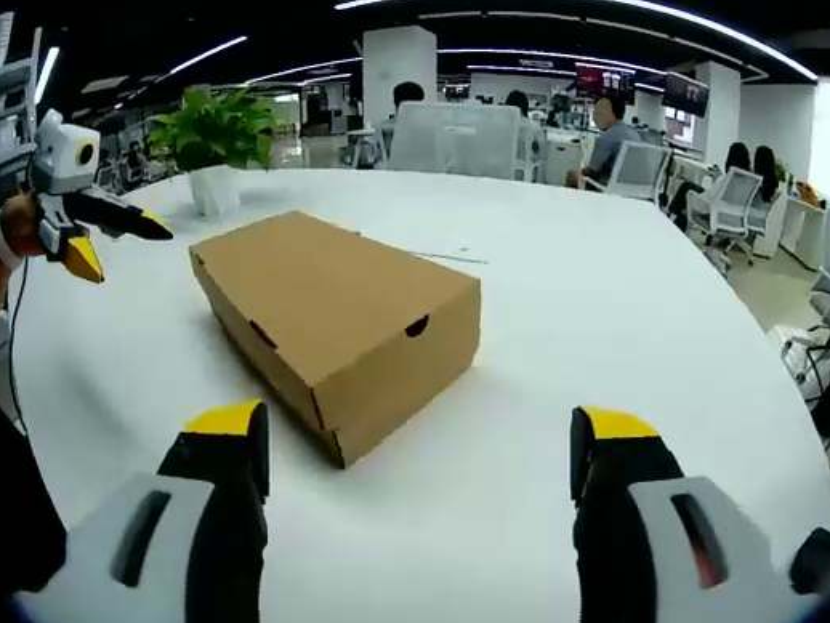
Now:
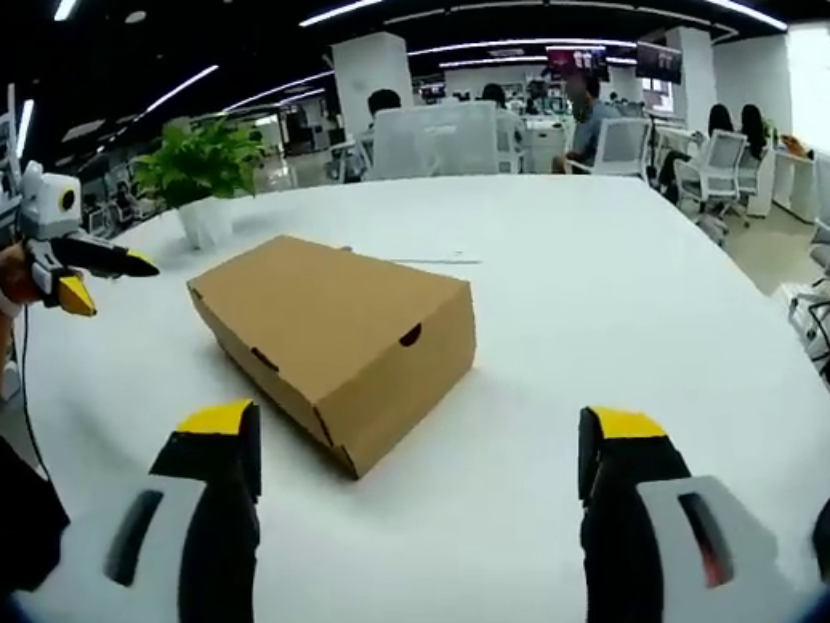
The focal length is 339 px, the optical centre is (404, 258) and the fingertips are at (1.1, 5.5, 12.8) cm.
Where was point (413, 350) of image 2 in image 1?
[417, 341]
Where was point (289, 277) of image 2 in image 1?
[296, 253]
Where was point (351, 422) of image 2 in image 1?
[346, 407]
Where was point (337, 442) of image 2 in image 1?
[328, 427]
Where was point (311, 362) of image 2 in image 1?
[312, 343]
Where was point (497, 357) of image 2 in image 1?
[499, 356]
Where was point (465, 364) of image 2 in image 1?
[467, 360]
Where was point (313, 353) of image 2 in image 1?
[315, 333]
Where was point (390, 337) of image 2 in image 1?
[395, 325]
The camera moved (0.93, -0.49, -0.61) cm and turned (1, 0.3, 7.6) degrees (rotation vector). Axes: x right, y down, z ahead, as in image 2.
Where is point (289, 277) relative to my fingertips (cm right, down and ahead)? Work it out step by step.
Same point in image 1: (296, 253)
Lens distortion: small
With the camera's turn undone = (296, 253) rotated by (-1, -0.3, -7.6) degrees = (295, 273)
Shift in x = 295 - 289 = 6 px, too small to triangulate
Depth ≈ 31.8 cm
Right of the camera ≈ -11.3 cm
Down from the camera ≈ 1.9 cm
Offset = (right, down, depth) - fingertips = (-11.3, 1.9, 31.8) - (1.1, 5.5, 12.8) = (-12.4, -3.6, 19.0) cm
If I closed now, would that point be between the fingertips? no
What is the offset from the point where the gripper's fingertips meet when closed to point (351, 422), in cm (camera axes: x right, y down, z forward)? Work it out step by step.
Same point in image 1: (346, 407)
Lens distortion: too large to triangulate
Depth ≈ 18.7 cm
Right of the camera ≈ -3.2 cm
Down from the camera ≈ 10.0 cm
Offset = (right, down, depth) - fingertips = (-3.2, 10.0, 18.7) - (1.1, 5.5, 12.8) = (-4.3, 4.5, 5.9) cm
If I closed now, would that point be between the fingertips? no
